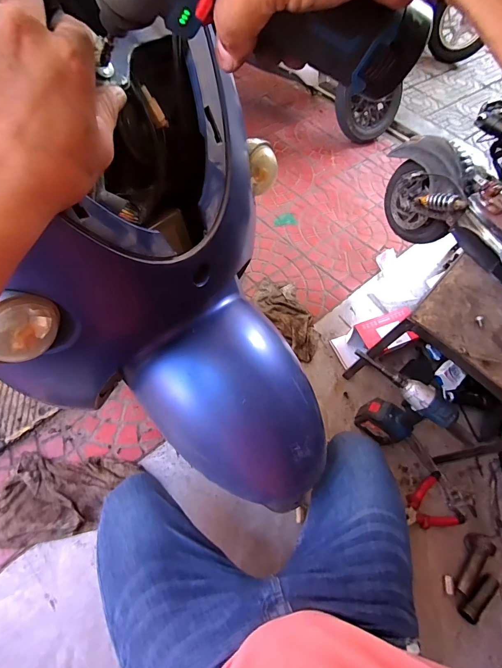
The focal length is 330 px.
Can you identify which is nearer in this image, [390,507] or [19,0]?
[19,0]

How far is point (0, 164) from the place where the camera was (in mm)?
171

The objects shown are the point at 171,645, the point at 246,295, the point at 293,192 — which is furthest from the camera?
the point at 293,192

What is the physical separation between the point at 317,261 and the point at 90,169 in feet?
3.788

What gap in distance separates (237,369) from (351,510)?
0.375 meters

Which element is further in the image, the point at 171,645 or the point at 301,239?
the point at 301,239

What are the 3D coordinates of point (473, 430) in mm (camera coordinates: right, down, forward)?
(703, 308, 1062)

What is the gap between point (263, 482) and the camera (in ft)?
1.367

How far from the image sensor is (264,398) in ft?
1.351

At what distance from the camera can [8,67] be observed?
169mm

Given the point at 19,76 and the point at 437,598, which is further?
the point at 437,598

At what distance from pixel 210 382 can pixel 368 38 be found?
13.84 inches

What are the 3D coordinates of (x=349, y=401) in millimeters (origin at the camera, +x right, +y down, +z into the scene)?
(299, 205, 1012)

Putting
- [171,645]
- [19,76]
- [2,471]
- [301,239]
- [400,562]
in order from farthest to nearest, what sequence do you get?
[301,239] → [2,471] → [400,562] → [171,645] → [19,76]

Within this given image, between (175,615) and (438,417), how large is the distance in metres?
0.629

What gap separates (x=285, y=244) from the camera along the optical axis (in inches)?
52.49

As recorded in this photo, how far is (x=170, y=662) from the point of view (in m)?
0.440

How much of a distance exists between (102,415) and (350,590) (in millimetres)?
703

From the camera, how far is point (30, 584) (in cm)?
68.8

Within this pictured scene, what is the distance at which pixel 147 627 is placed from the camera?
1.506 feet

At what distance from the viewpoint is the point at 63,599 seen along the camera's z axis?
687 millimetres

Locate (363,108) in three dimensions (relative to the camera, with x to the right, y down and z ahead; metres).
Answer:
(0.566, -1.147, 1.685)

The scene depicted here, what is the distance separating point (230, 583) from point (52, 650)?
1.566 ft
